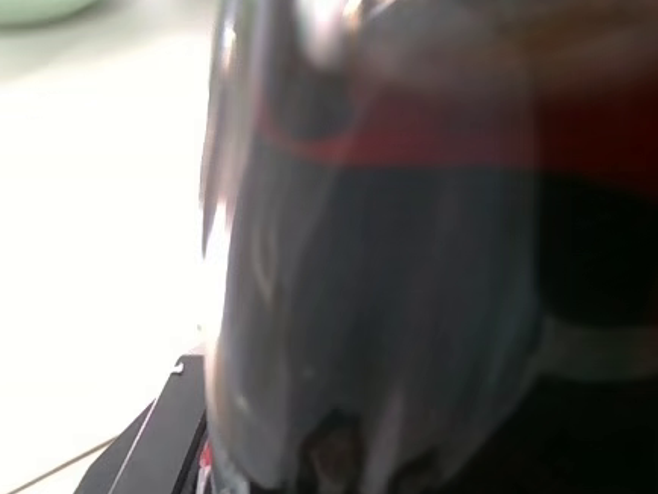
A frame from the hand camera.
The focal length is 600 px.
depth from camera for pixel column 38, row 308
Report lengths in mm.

That's 186 mm.

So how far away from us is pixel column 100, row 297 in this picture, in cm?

Somewhere near 18.9 cm.

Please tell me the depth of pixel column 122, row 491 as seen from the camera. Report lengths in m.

Its depth is about 0.065 m.

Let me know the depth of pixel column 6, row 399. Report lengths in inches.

Depth: 6.4 in.

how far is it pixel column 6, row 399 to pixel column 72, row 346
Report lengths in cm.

Roughly 2.1 cm in a straight line.

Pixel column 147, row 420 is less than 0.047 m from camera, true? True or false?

False

